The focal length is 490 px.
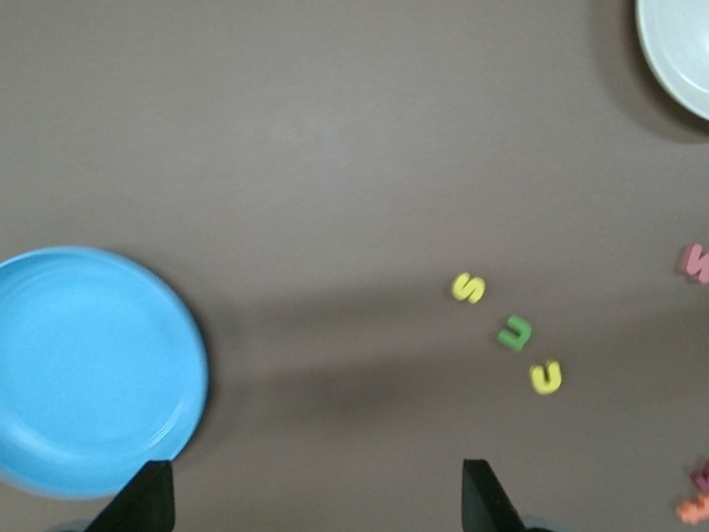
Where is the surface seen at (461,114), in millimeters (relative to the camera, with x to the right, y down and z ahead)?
(84, -119, 390)

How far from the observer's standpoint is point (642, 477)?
1.421ft

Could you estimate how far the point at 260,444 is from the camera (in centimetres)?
40.8

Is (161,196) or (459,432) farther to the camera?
(459,432)

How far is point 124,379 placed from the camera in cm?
38.9

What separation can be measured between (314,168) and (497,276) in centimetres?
17.3

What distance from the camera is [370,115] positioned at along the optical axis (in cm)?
38.6

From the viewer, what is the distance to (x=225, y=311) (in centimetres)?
39.5

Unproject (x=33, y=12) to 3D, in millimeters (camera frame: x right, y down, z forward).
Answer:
(-237, -188, 364)

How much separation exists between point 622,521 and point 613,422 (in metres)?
0.097

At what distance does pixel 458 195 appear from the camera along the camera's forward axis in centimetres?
39.6

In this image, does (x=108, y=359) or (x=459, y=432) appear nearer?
(x=108, y=359)

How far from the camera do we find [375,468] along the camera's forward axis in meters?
0.417

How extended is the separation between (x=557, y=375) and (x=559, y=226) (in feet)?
0.413

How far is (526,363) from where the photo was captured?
41.5 cm

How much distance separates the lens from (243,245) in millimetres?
390

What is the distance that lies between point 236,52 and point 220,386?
264 mm

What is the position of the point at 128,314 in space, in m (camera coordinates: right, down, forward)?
(-0.180, 0.038, 0.385)

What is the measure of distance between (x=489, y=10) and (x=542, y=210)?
0.526 ft

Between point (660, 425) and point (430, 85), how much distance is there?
356 millimetres
